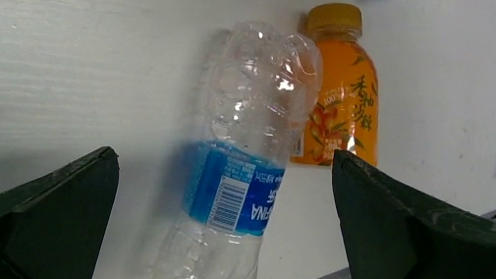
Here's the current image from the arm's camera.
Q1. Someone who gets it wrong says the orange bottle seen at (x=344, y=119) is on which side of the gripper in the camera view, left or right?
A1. left

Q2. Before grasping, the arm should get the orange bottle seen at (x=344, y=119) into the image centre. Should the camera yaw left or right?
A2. right

